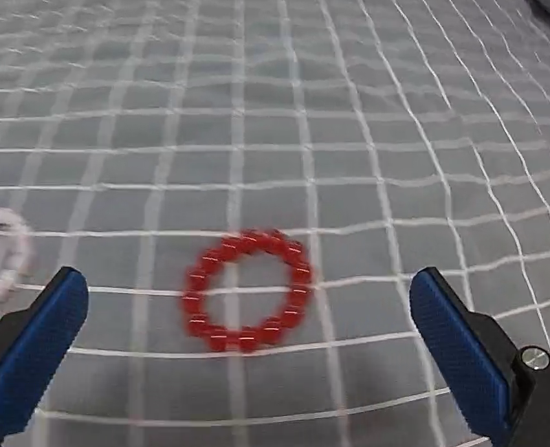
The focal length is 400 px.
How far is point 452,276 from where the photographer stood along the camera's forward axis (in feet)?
0.759

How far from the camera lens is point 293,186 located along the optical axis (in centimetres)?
26.1

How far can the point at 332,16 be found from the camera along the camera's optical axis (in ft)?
1.286

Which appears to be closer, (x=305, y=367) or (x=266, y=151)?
(x=305, y=367)

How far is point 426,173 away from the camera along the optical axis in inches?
10.91

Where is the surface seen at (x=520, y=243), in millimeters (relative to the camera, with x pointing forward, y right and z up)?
(247, 176, -21)

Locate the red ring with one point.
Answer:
[247, 299]

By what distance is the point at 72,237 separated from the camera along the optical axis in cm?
22.0

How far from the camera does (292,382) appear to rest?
189 millimetres

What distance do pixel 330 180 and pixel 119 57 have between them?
22.3cm

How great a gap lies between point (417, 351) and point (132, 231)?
177 millimetres

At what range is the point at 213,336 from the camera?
0.197 m

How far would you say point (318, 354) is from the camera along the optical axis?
198mm

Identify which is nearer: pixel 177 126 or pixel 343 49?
pixel 177 126

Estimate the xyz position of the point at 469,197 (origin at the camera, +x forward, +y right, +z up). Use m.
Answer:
(0.267, 0.143, 0.015)

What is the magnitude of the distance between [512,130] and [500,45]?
0.174m

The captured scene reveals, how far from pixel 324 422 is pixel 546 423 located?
0.142 m

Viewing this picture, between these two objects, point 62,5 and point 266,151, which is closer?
point 266,151
